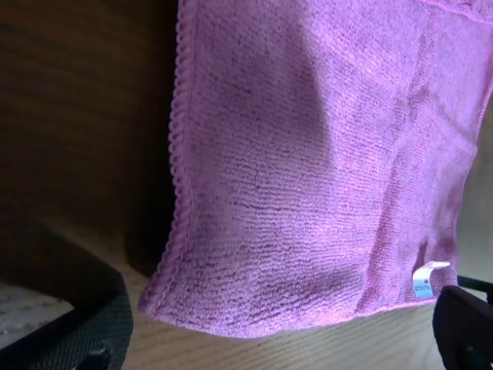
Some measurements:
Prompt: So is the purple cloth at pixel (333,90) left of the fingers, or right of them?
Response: right

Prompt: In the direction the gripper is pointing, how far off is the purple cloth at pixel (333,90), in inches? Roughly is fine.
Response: approximately 3 inches

